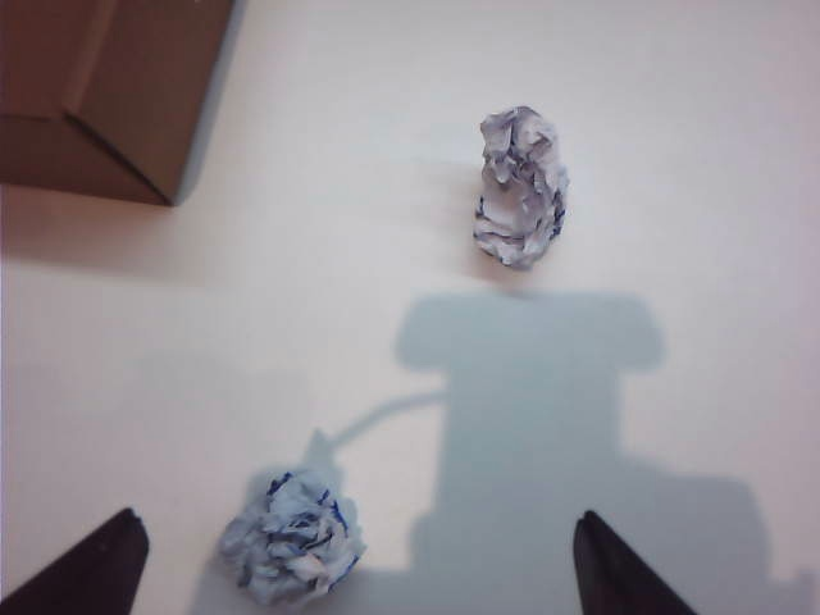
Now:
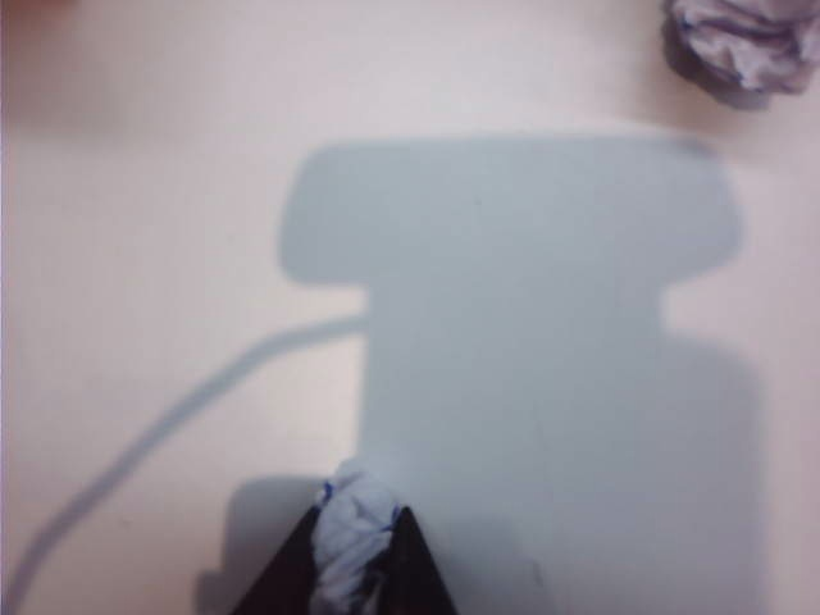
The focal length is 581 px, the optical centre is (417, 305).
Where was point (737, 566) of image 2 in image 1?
[514, 523]
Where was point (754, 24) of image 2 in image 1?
[507, 234]
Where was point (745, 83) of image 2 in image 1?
[504, 261]
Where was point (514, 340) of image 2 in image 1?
[392, 396]
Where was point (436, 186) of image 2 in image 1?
[351, 314]
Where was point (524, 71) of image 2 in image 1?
[398, 255]
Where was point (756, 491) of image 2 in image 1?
[523, 479]
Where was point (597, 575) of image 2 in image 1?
[437, 530]
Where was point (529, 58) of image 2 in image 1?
[400, 248]
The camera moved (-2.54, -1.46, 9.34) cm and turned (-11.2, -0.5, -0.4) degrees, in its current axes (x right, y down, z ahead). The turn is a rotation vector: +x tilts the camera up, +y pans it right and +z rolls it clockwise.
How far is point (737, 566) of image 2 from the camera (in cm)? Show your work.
Same point in image 1: (514, 523)
Lens distortion: small
Corrected for the turn = (514, 523) rotated by (11.2, 0.5, 0.4) degrees = (513, 402)
Shift in x = 513 - 737 = -224 px
Pixels from centre = 513 - 417 = 96 px
Depth = (focal length * move right - pixels from centre * move ahead) / shift = (581 * (-2.54) - 96 * 9.34) / (-224) = (-1475.74 - 896.64) / (-224) = -2372.38 / (-224) = 10.6 cm
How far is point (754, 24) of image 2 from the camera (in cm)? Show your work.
Same point in image 1: (507, 234)
Lens distortion: small
Corrected for the turn = (507, 234) rotated by (11.2, 0.5, 0.4) degrees = (517, 115)
Shift in x = 517 - 754 = -237 px
Pixels from centre = 517 - 417 = 100 px
Depth = (focal length * move right - pixels from centre * move ahead) / shift = (581 * (-2.54) - 100 * 9.34) / (-237) = (-1475.74 - 934) / (-237) = -2409.74 / (-237) = 10.2 cm
